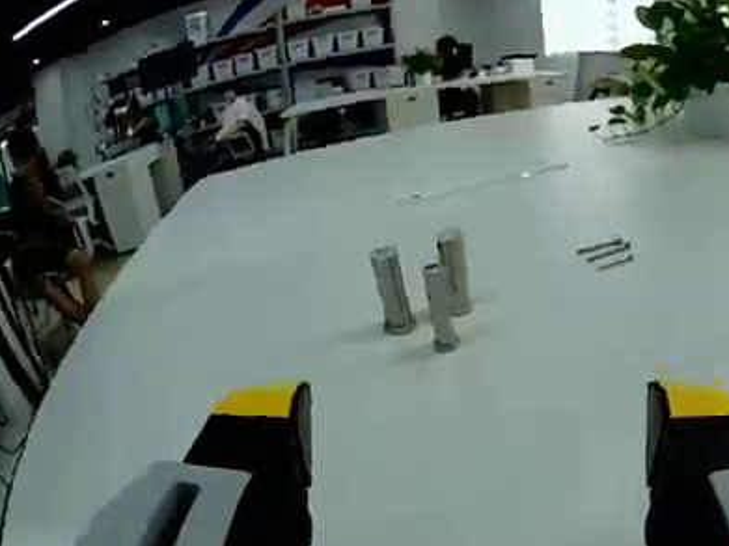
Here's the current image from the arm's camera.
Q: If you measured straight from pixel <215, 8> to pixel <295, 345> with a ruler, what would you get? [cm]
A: 600.8
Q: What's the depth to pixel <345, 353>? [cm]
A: 28.8
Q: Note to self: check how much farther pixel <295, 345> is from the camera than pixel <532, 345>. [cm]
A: 6.3
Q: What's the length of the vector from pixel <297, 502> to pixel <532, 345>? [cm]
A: 20.7
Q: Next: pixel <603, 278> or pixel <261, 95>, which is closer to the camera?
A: pixel <603, 278>
